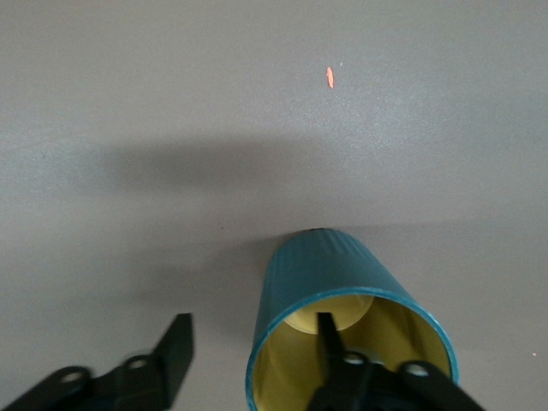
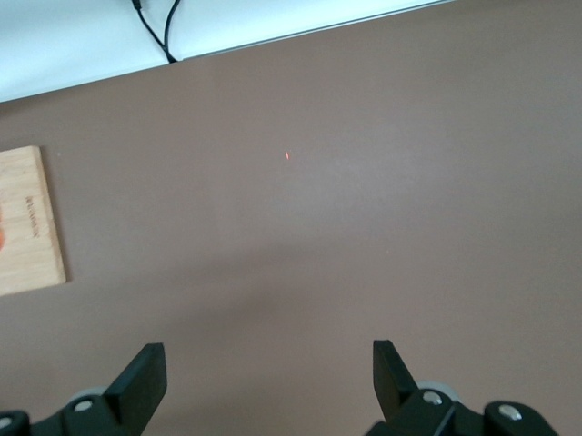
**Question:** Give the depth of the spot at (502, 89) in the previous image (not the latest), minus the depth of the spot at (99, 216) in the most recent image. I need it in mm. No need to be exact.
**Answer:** -410

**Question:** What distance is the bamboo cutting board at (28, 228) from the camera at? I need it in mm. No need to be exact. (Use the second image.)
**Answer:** 598

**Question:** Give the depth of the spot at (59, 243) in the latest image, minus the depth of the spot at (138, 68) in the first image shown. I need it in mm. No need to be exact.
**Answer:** 409

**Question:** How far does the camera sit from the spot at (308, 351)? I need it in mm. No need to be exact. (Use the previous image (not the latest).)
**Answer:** 201

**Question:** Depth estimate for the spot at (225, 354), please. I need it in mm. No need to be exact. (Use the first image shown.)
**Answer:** 230

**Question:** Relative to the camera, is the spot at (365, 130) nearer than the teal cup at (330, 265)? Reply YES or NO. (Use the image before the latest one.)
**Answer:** NO

